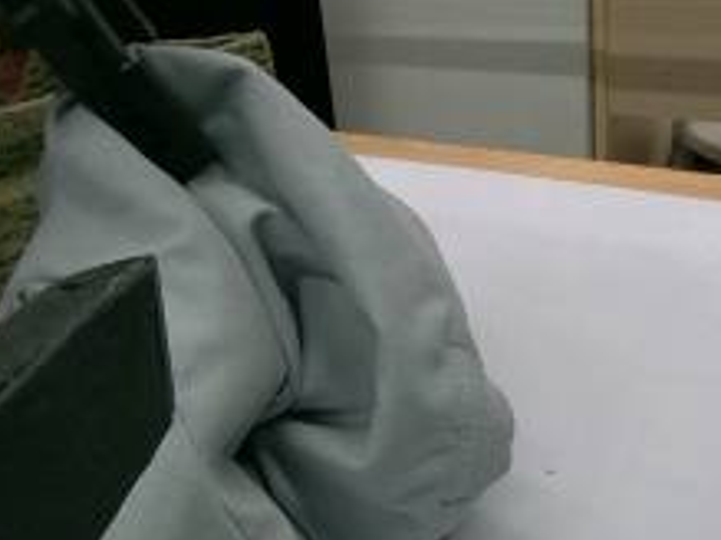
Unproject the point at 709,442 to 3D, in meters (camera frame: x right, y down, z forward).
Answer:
(0.136, 0.068, 0.269)

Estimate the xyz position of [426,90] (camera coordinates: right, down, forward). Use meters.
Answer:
(0.169, -0.455, 1.788)

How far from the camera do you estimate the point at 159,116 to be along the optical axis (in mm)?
239

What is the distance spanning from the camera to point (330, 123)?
67.86 inches

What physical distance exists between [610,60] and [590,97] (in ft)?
0.29

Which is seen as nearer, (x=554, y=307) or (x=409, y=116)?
(x=554, y=307)

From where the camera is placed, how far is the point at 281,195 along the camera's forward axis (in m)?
0.23

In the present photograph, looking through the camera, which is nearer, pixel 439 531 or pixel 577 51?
pixel 439 531

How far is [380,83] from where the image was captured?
1860 mm

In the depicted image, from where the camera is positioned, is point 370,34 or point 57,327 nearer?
point 57,327

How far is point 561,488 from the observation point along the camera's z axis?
0.865ft

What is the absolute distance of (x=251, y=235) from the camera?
22.7 centimetres

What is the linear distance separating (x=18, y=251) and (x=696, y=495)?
37.8cm

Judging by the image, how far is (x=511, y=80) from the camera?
64.41 inches

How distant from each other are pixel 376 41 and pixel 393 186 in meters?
1.36

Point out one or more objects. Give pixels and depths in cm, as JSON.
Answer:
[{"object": "garment", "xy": [294, 317], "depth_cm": 23.1}]

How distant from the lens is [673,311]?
0.35m

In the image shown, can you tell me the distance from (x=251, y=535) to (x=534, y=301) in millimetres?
219
